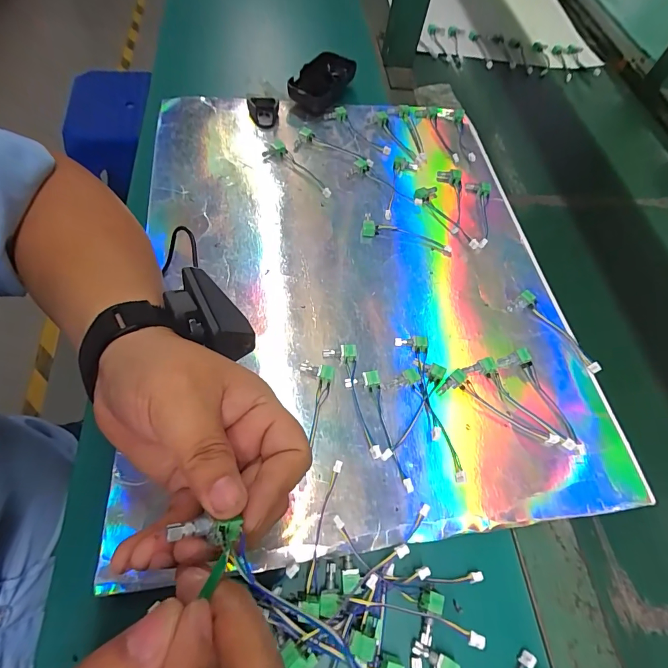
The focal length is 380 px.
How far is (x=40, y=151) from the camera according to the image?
288 millimetres

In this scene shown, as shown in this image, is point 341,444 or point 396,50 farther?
point 396,50

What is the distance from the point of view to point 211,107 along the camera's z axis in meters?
0.455

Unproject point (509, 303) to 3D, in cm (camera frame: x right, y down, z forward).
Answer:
(16.7, -2.9, 36.2)

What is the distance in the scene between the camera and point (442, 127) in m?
0.483

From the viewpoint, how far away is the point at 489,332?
34.7 centimetres

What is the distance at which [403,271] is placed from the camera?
373 mm

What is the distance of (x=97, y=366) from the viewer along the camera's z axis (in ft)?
0.677

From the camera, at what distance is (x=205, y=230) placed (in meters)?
0.374

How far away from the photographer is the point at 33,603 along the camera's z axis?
0.273 metres

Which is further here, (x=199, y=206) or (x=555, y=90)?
(x=555, y=90)

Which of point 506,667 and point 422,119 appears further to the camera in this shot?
point 422,119

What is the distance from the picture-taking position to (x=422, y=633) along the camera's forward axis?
23.4cm

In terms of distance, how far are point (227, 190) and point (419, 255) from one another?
0.211 meters

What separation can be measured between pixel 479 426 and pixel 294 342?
0.164 meters

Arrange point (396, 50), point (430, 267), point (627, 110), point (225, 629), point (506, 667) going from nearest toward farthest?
point (225, 629) → point (506, 667) → point (430, 267) → point (396, 50) → point (627, 110)

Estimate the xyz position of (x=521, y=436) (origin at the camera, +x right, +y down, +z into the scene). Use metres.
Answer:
(0.147, 0.080, 0.298)

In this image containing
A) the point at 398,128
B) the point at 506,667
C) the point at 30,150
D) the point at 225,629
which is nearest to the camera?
the point at 225,629

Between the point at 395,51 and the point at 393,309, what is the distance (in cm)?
44.4

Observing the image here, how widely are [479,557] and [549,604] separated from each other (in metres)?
0.052

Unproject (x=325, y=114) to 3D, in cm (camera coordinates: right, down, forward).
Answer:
(-1.0, -26.9, 46.5)

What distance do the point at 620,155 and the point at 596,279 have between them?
34.1cm

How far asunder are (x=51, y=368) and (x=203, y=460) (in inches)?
45.07
